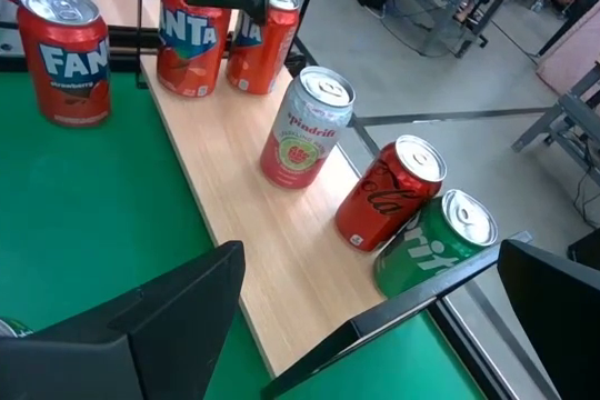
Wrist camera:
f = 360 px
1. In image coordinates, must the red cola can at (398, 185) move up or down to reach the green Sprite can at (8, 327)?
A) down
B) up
A
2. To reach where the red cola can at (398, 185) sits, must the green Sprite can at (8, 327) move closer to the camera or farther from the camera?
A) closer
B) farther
B
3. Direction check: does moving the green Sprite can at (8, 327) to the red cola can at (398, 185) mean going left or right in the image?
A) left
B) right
B
